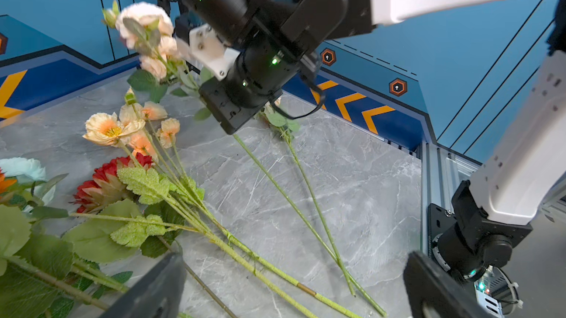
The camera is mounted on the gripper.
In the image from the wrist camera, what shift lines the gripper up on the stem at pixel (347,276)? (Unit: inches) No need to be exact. right by 3, then down by 10
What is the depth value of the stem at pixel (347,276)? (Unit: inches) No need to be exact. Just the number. 14
